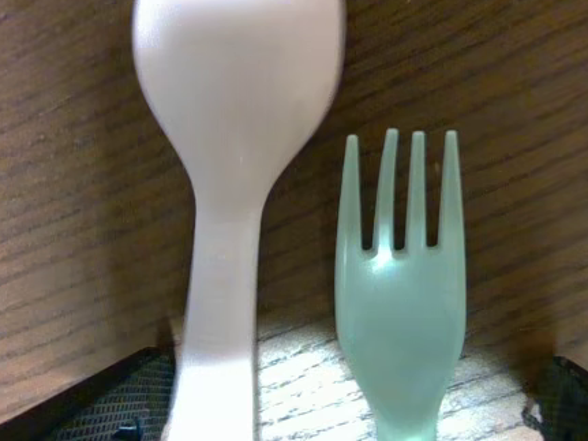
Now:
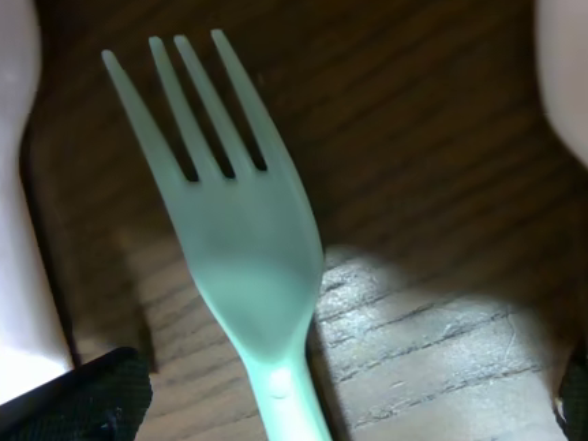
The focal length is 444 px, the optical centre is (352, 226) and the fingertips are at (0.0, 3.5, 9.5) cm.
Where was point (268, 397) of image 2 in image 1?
out of view
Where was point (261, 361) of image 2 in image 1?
[394, 427]
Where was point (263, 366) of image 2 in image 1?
[395, 432]
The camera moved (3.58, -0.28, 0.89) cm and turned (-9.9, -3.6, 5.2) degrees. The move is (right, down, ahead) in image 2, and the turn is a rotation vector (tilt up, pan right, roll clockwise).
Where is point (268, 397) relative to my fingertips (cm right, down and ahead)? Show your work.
Same point in image 1: out of view, so can't triangulate
Depth by eye ~ 8.8 cm
Right of the camera = (x - centre x) * depth / focal length = (268 - 352) * 8.8 / 444 = -1.7 cm
Down from the camera = (y - centre y) * depth / focal length = (397 - 226) * 8.8 / 444 = 3.4 cm
Offset = (right, down, depth) - fingertips = (-1.7, 3.4, 8.8) - (0.0, 3.5, 9.5) = (-1.7, -0.1, -0.7) cm
If I closed now, would that point be between the fingertips? yes
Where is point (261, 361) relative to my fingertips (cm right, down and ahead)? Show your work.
Same point in image 1: (394, 427)
Lens distortion: small
Corrected for the turn = (394, 427) rotated by (9.9, 3.6, -5.2) degrees = (433, 336)
Shift in x = 433 - 261 = 172 px
Pixels from centre = 433 - 352 = 81 px
Depth = (focal length * move right - pixels from centre * move ahead) / shift = (444 * 3.58 - 81 * 0.89) / 172 = (1589.52 - 72.09) / 172 = 1517.43 / 172 = 8.8 cm
Right of the camera = (x - centre x) * depth / focal length = (261 - 352) * 8.8 / 444 = -1.8 cm
Down from the camera = (y - centre y) * depth / focal length = (361 - 226) * 8.8 / 444 = 2.7 cm
Offset = (right, down, depth) - fingertips = (-1.8, 2.7, 8.8) - (0.0, 3.5, 9.5) = (-1.8, -0.8, -0.7) cm
If I closed now, would that point be between the fingertips? yes
